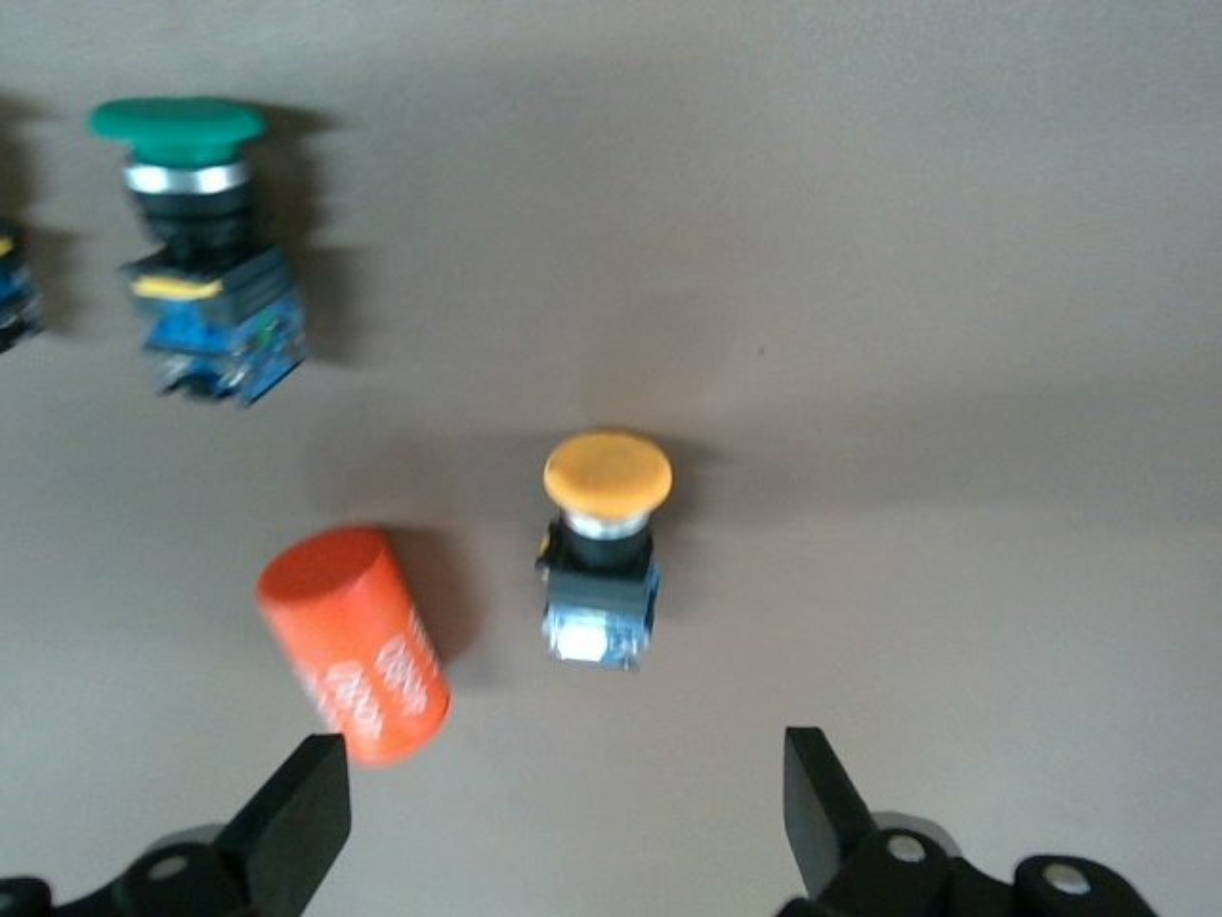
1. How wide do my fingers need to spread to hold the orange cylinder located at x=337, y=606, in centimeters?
4.6 cm
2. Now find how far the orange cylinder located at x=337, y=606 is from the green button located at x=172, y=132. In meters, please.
0.147 m
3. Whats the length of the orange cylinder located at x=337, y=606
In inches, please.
3.5 in
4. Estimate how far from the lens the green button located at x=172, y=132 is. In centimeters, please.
18.1 cm
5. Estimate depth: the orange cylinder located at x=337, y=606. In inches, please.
9.8 in
